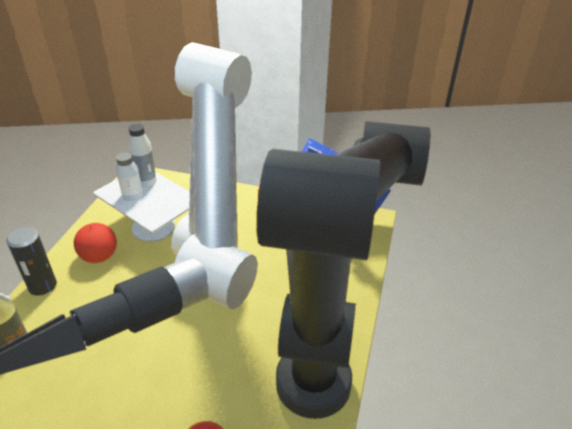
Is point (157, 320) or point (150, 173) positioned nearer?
point (157, 320)

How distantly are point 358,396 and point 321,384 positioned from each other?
86 mm

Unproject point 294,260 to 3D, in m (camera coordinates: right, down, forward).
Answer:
(0.009, 0.047, 0.533)

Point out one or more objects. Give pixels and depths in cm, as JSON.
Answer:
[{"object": "bottle", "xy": [128, 177], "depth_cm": 104.1}, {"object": "can", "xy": [31, 260], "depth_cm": 93.8}]

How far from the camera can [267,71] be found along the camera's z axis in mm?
2134

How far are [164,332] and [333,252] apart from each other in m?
0.56

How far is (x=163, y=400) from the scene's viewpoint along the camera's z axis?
83.3 cm

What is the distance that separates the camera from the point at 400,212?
8.754 feet

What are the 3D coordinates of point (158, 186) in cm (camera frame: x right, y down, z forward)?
(-27.1, -6.0, 111.8)

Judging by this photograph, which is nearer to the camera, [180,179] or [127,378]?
[127,378]

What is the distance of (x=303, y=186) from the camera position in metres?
0.45

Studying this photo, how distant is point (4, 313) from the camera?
2.758ft

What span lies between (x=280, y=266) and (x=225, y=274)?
14.57 inches

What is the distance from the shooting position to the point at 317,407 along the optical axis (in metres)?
0.79

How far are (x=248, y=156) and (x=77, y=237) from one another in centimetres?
145.8

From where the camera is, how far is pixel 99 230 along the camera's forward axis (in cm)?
103.3

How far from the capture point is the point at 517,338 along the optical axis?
2072 millimetres

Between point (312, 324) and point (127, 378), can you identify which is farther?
point (127, 378)
